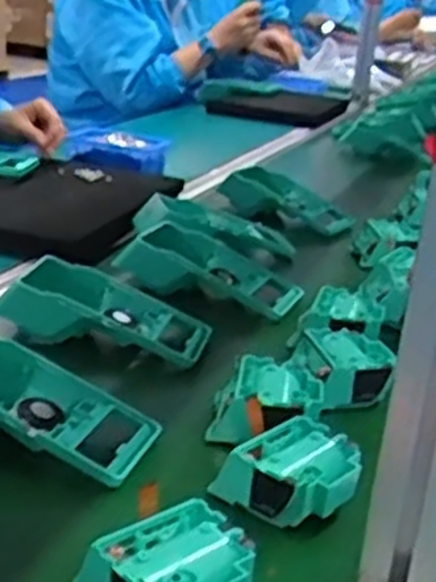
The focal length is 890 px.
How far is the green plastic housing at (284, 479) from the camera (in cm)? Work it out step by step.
Endpoints: (235, 447), (347, 502)
Actual size: about 8.0 cm
Size in the image = sqrt((347 - 235)^2 + (502 - 447)^2) = 125 px
Distance from the camera = focal length * actual size / size in the image = 890 * 8.0 / 125 = 57.0 cm
